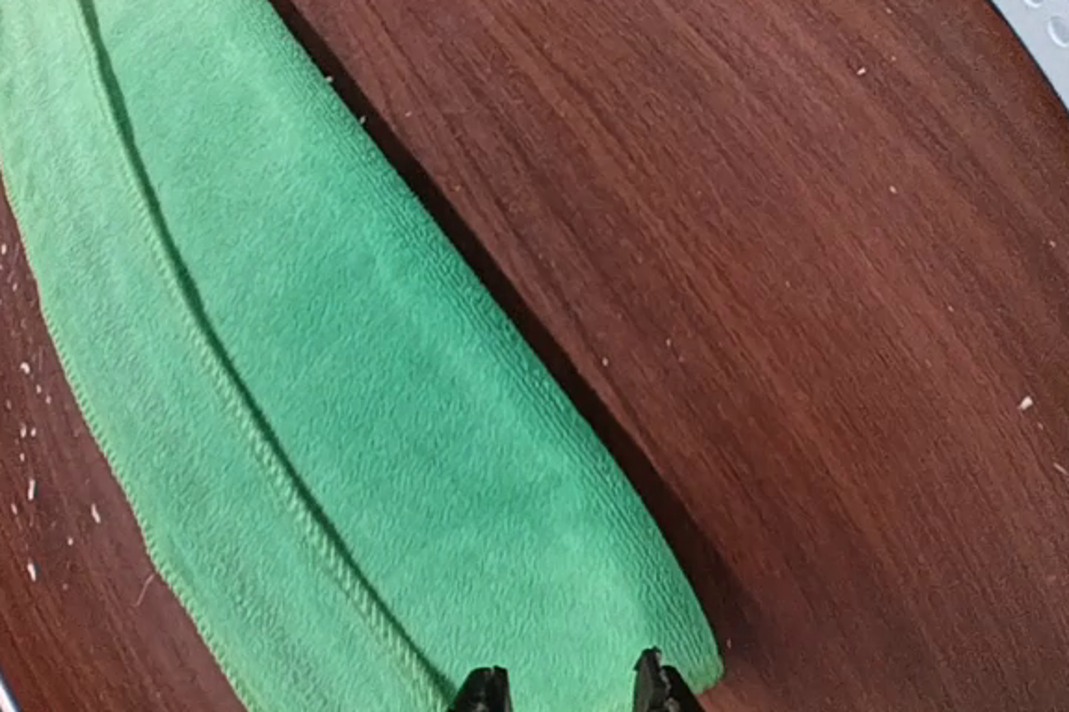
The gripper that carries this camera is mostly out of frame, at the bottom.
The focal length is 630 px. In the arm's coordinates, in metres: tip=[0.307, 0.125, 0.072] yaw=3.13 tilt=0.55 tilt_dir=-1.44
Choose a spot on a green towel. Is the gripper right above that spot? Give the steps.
Green towel: pixel (378, 502)
Spot straight below the gripper: (591, 611)
Offset right in the picture: about -0.055 m
Offset up in the picture: about 0.026 m
Picture right, in the arm's axes = (cos(yaw), sin(yaw)) = (cos(3.13), sin(3.13)) = (-1.000, 0.012)
Picture up, in the arm's axes = (-sin(yaw), cos(yaw)) = (-0.012, -1.000)
Move = offset right * picture right + offset up * picture up = -0.055 * (-1.000, 0.012) + 0.026 * (-0.012, -1.000) = (0.055, -0.027) m
Target = tip + move = (0.307, 0.125) + (0.055, -0.027) = (0.362, 0.098) m
Distance to move = sqrt(0.055^2 + (-0.027)^2) = 0.061 m
Lined up (within 0.02 m)? 0.061 >= 0.02, so no
